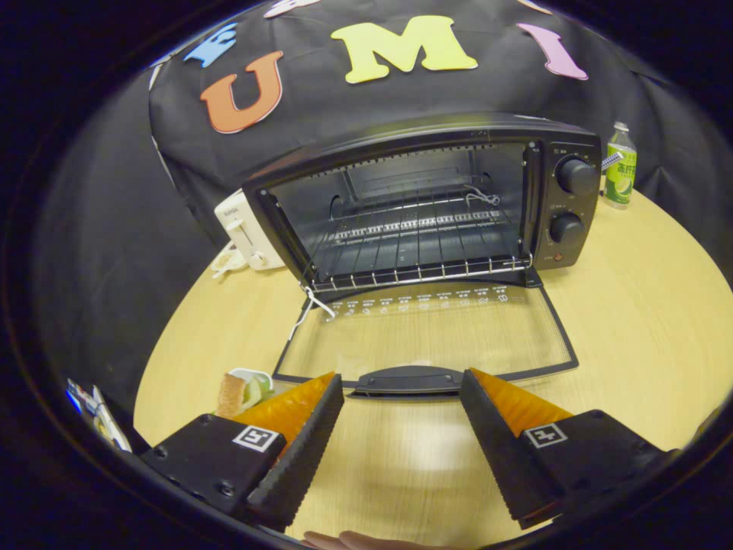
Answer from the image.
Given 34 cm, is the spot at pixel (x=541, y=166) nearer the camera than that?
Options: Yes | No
Yes
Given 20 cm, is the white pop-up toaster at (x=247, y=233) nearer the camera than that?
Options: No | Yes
No
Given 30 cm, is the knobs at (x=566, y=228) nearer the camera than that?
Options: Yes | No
Yes
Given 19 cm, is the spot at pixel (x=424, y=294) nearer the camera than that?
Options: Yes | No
No
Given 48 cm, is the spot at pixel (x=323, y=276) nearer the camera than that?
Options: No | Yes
Yes
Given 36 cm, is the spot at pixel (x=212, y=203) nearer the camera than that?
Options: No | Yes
No
